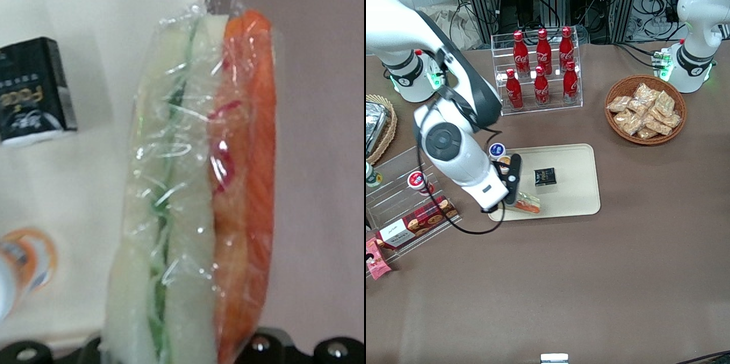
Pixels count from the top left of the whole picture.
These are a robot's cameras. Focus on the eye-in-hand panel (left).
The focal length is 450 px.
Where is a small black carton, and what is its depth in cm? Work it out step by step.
Pixel: (27, 88)
Edges: (16, 43), (40, 139)
Span in pixels = √((40 − 16)² + (139 − 43)²) = 99 px
True span ≈ 7.2 cm
Depth = focal length × true span ÷ span in pixels = 450 × 7.2 ÷ 99 = 32.7 cm
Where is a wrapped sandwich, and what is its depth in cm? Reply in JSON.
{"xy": [199, 220], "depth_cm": 11.3}
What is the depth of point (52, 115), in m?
0.323
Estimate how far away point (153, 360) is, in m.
0.101
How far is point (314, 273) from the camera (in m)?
0.350
